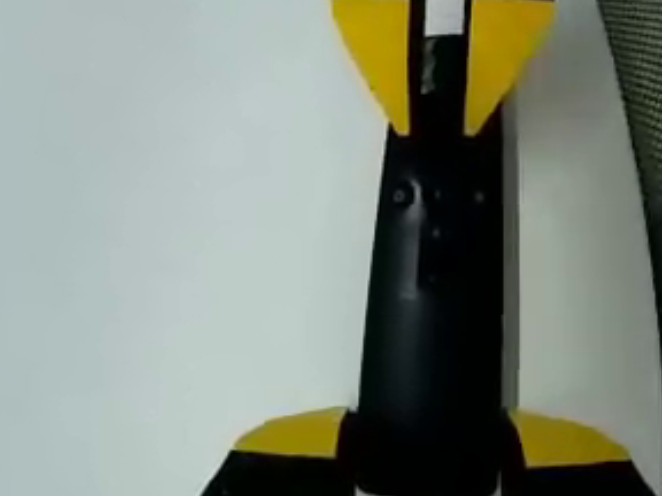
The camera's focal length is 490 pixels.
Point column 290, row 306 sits 160 millimetres from the camera.
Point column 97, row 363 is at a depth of 168 millimetres.
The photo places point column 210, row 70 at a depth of 205 millimetres.
